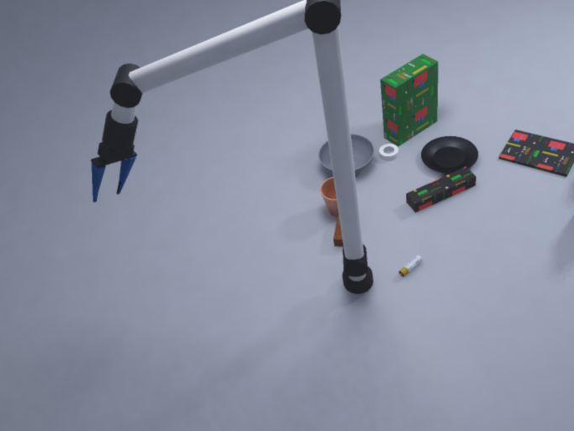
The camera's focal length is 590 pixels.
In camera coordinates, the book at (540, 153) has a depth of 1.6 m.
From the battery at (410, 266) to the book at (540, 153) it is 0.5 m.
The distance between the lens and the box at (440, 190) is 1.5 m.
